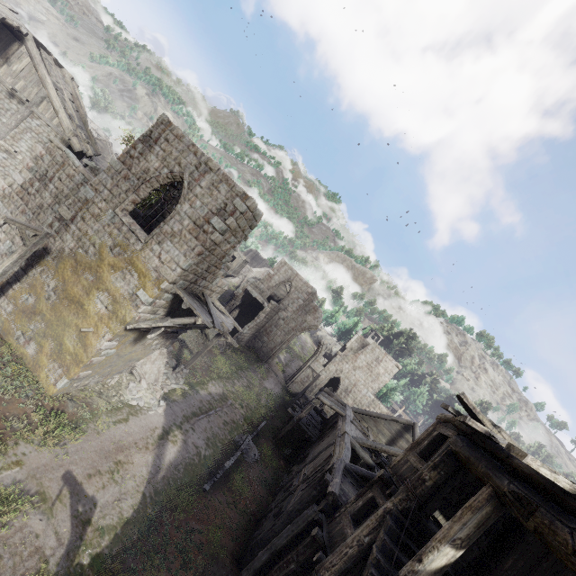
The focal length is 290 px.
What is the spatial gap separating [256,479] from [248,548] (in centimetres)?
514

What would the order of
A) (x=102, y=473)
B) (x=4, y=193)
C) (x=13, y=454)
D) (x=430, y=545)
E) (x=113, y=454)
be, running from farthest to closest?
(x=4, y=193) > (x=113, y=454) > (x=102, y=473) > (x=13, y=454) > (x=430, y=545)

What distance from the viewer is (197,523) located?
12.1 m

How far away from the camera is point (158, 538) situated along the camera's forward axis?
1041 centimetres

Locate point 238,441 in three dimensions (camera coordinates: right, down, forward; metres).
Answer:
(-3.22, 9.88, 18.55)

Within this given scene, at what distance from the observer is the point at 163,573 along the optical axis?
31.7 feet

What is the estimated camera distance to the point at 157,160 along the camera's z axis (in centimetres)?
1255

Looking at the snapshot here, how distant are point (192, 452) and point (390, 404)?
42.3 metres

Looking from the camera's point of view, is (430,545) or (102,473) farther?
(102,473)

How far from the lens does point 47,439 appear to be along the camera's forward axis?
991 centimetres

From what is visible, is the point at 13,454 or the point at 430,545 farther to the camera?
the point at 13,454

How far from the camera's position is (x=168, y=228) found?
12023mm

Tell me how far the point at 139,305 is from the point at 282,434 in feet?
52.4

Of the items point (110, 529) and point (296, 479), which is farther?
point (296, 479)

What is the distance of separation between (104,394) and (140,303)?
5539 mm

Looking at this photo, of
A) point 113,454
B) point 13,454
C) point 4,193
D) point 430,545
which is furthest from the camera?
point 4,193

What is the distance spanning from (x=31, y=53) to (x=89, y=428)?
72.5 feet

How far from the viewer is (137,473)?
38.0 ft

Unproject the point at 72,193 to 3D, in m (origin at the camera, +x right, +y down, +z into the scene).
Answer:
(-10.62, -4.64, 14.20)

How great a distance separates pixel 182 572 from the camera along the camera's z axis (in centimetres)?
1000

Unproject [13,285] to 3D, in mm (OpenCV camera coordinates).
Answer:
(-11672, -96, 12266)

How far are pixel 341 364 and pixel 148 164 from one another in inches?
1109

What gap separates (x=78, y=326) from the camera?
11.7 meters
